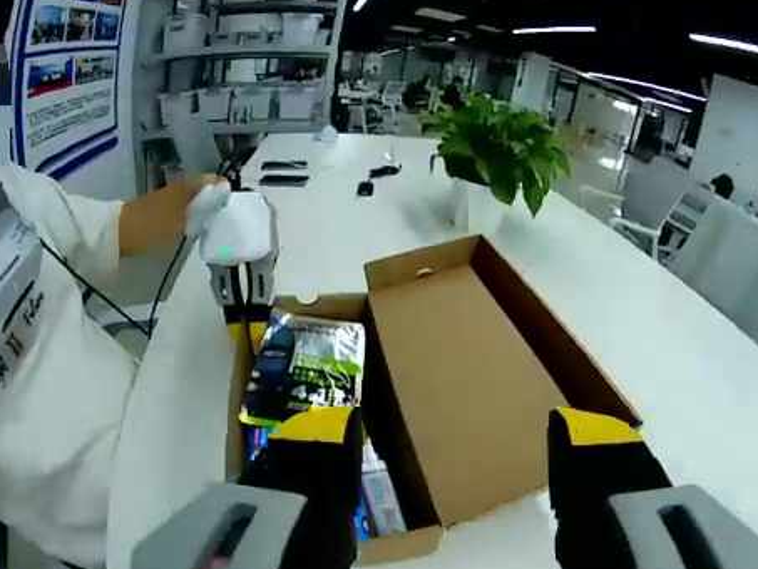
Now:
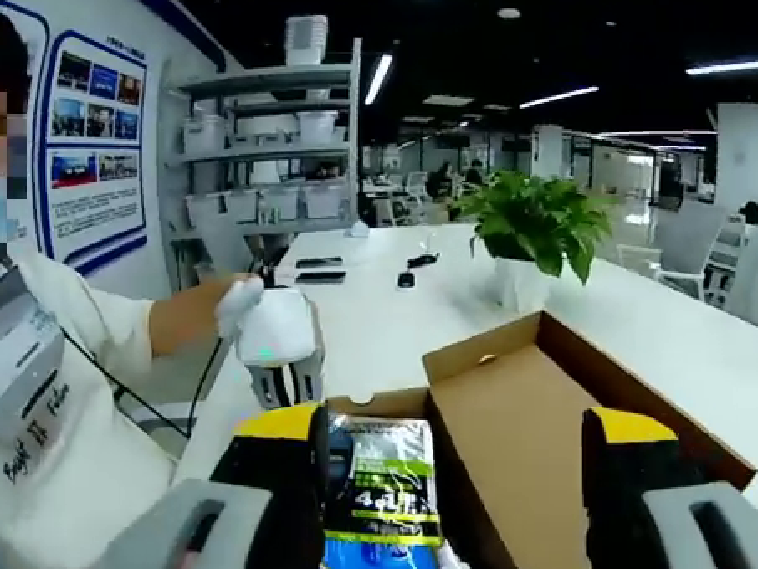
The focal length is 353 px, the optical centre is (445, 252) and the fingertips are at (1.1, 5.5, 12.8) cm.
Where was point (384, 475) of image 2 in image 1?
[319, 371]
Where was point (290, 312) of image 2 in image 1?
[253, 215]
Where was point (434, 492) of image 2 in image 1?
[360, 391]
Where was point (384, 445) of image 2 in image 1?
[322, 344]
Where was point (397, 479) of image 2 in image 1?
[330, 376]
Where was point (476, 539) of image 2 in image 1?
[394, 441]
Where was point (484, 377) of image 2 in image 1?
[419, 290]
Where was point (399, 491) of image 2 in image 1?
[330, 387]
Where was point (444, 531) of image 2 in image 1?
[366, 429]
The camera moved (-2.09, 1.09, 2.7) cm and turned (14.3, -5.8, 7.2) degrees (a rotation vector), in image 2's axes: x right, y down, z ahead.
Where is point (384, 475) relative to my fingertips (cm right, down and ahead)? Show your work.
In image 1: (319, 371)
Lens distortion: too large to triangulate
Depth by eye: about 27.7 cm
Right of the camera: about -5.7 cm
Down from the camera: about 20.7 cm
Offset = (right, down, depth) - fingertips = (-5.7, 20.7, 27.7) - (1.1, 5.5, 12.8) = (-6.8, 15.2, 14.9) cm
Is that point where the fingertips would close? no
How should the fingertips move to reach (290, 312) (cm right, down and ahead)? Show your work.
In image 1: (253, 215)
Lens distortion: too large to triangulate
Depth by eye: about 28.4 cm
Right of the camera: about -13.5 cm
Down from the camera: about 5.2 cm
Offset = (right, down, depth) - fingertips = (-13.5, 5.2, 28.4) - (1.1, 5.5, 12.8) = (-14.6, -0.3, 15.6) cm
Is that point where the fingertips would close? no
